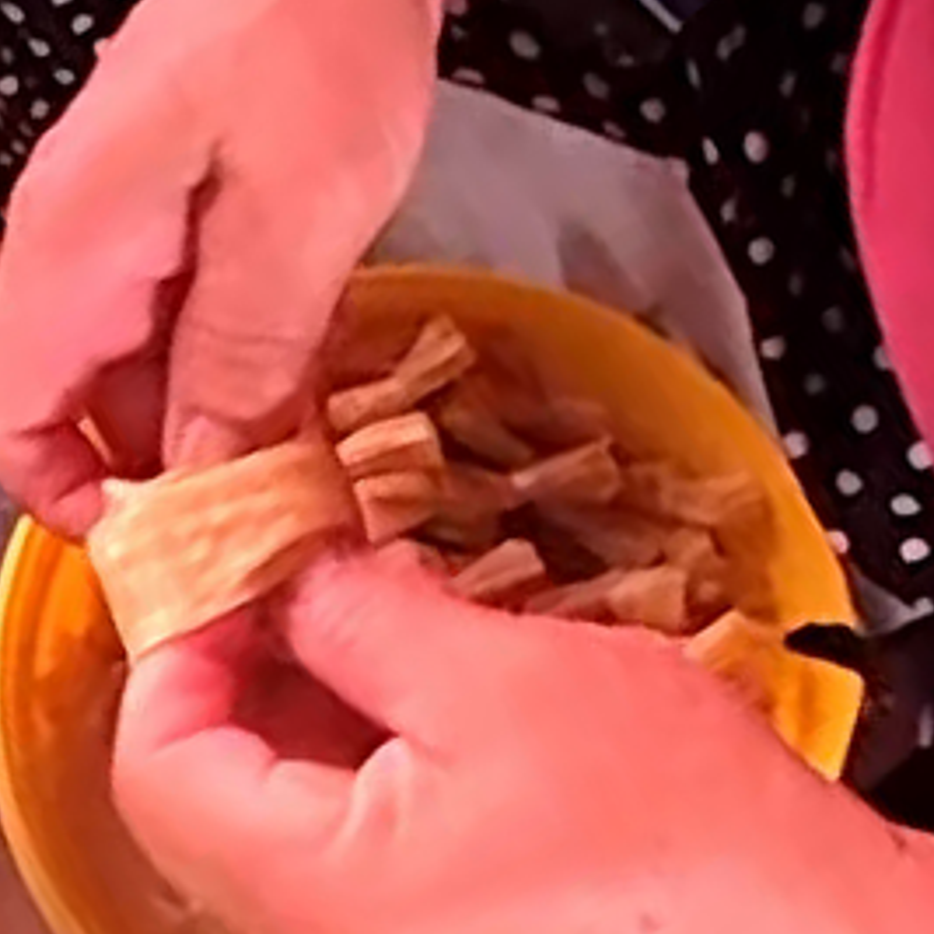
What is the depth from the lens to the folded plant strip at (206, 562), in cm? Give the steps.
Opposite edges: (100, 585), (343, 469)
Real size across the view ≈ 4.4 cm
Size in pixels = √((343 - 100)² + (585 - 469)²) = 269 px
Focal length ≈ 2050 px
Depth = focal length · real size / size in pixels = 2050 · 4.4 / 269 = 33.5 cm
